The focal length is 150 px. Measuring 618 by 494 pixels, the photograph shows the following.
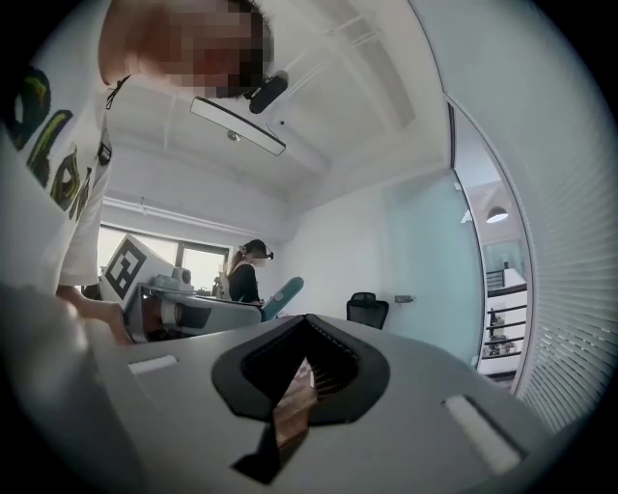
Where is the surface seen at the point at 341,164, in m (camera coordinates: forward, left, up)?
(2.457, -0.575, 1.478)

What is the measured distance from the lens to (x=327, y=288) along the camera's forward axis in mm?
2158

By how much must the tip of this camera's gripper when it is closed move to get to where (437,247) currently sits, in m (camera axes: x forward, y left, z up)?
(1.111, -1.322, 0.023)

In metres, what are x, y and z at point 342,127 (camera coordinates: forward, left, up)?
(2.006, -0.533, 1.938)

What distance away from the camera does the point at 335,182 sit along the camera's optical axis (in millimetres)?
2465

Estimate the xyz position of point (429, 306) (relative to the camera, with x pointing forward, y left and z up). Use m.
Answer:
(1.167, -1.205, -0.627)

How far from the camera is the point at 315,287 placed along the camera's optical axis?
2.342 meters

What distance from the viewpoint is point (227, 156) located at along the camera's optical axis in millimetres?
2295

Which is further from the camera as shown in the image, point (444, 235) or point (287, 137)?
point (287, 137)

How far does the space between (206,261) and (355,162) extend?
10.713 ft

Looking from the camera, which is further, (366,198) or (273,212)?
(273,212)

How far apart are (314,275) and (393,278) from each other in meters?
1.270

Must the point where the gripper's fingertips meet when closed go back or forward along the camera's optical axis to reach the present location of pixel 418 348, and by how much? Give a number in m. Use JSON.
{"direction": "back", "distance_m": 0.047}

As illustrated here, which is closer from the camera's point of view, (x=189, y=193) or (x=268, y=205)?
(x=189, y=193)

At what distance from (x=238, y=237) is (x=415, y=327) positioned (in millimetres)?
3162

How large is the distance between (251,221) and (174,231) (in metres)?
1.405

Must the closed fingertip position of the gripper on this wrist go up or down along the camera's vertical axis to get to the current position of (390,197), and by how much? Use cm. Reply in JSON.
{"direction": "up", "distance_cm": 66.1}

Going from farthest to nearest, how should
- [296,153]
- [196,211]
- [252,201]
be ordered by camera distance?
[252,201]
[296,153]
[196,211]

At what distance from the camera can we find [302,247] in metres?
2.745

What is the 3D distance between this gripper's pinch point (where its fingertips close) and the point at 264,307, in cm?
5.7

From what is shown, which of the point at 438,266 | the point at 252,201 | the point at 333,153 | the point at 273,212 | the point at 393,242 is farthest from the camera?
the point at 273,212

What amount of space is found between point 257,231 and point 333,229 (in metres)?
1.414

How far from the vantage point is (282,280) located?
2.999 metres

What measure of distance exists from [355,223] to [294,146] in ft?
5.261

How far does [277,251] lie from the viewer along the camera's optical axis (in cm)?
325.5

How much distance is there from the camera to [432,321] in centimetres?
110.6

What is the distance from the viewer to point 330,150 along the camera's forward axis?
243.9cm
